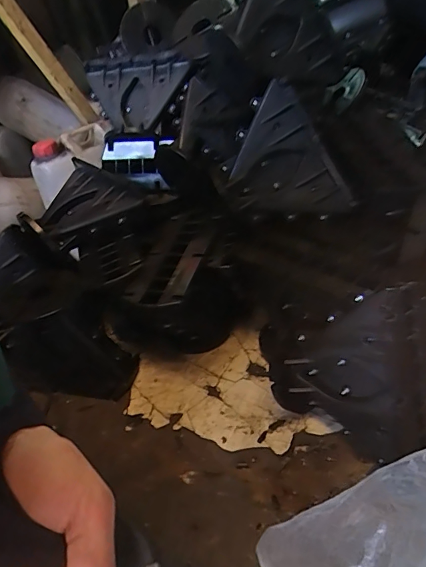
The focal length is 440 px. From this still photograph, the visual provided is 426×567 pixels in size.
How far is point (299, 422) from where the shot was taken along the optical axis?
0.575 metres

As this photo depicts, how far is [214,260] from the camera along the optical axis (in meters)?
0.636

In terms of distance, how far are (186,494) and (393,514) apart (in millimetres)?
290

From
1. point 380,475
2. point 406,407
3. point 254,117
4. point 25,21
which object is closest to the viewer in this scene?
point 380,475

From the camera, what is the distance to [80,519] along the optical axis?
0.720 feet

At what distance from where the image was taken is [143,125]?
853 mm

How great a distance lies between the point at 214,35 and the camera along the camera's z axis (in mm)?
700

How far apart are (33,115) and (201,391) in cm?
70.9

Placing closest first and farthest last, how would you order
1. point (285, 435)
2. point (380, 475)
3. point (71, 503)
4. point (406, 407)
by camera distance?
point (71, 503), point (380, 475), point (406, 407), point (285, 435)

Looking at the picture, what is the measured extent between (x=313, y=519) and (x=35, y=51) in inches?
36.25

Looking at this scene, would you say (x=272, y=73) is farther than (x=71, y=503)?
Yes

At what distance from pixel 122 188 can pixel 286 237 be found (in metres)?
0.285

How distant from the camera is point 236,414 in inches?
23.68

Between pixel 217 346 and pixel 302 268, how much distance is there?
0.724 feet

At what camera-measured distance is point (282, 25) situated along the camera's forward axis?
665 millimetres

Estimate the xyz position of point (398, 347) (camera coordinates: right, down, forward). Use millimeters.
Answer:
(187, 64, 445)

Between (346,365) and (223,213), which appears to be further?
(223,213)

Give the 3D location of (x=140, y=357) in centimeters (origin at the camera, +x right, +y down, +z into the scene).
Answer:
(-11.7, 11.9, 71.3)

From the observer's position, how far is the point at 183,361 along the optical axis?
27.35 inches

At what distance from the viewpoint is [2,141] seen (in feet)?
3.334

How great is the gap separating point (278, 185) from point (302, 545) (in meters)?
0.504

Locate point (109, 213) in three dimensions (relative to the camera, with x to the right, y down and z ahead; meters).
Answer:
(-0.165, -0.113, 0.707)

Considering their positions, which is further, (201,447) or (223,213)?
(223,213)
